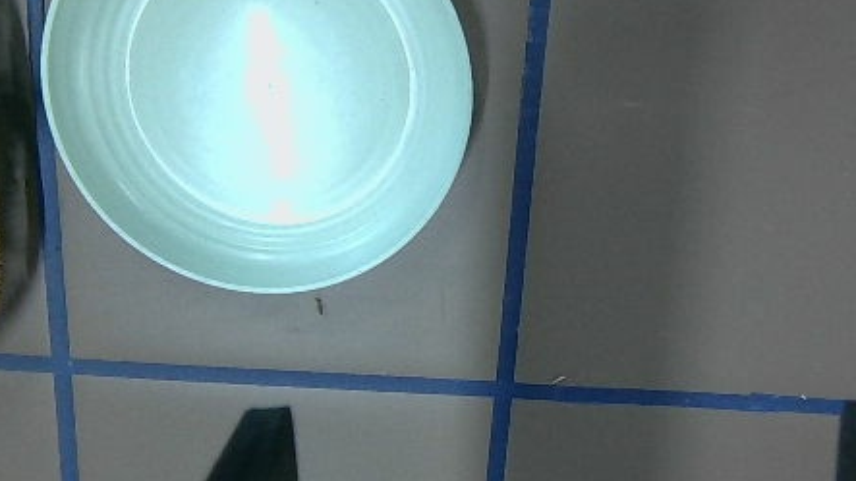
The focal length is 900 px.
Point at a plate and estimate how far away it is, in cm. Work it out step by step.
Position in the image: (259, 72)
Opposite edges: (41, 80), (470, 80)
Apparent span = 470 - 41 = 429 px
Physical span ~ 19.5 cm
Distance from the camera = focal length * physical span / apparent span = 900 * 19.5 / 429 = 40.9 cm
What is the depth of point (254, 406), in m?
0.49
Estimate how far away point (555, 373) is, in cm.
49.4
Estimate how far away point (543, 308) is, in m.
0.48
